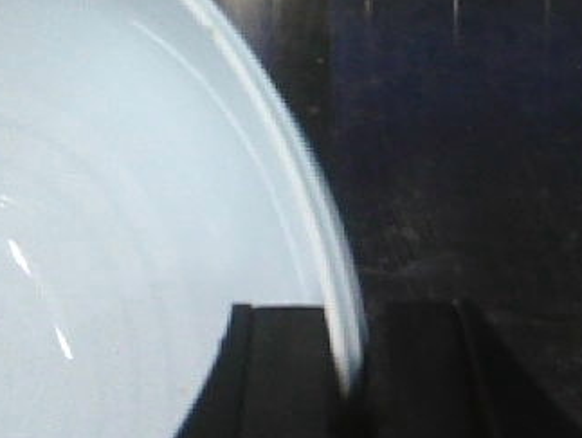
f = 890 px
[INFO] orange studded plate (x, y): orange studded plate not visible
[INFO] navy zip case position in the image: not visible
[INFO] the pale bluish-white plate at [9, 265] → the point at [217, 244] length: 4.1 centimetres
